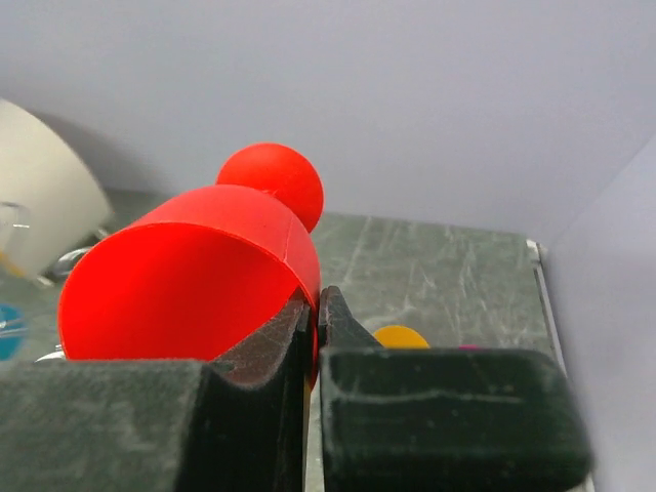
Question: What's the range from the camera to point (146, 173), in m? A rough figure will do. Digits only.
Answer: 0.78

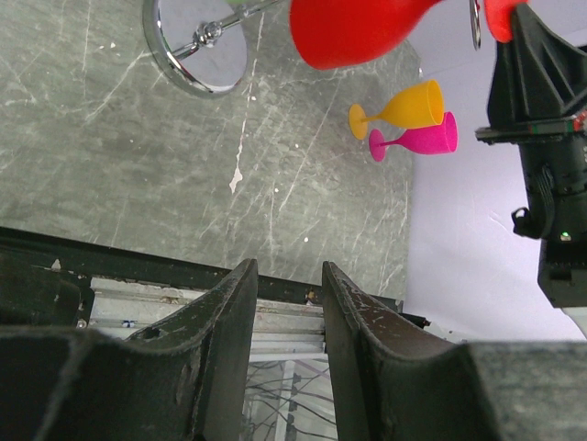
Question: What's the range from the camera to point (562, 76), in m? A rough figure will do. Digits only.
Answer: 0.26

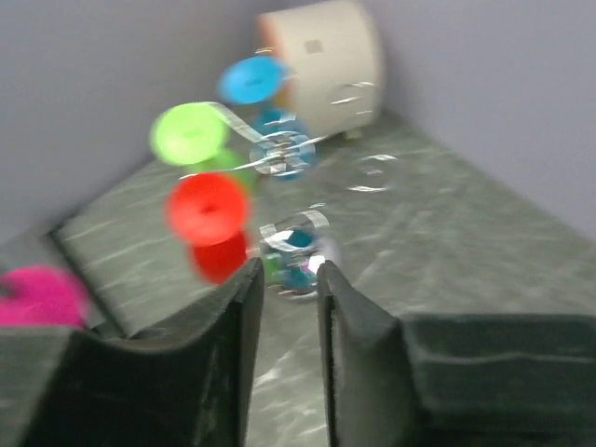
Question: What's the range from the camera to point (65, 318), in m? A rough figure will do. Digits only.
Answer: 0.29

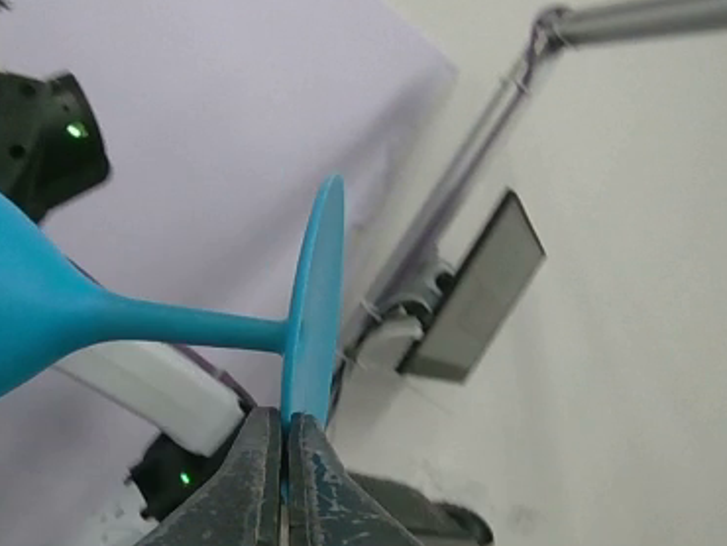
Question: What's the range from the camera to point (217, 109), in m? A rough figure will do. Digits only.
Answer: 0.86

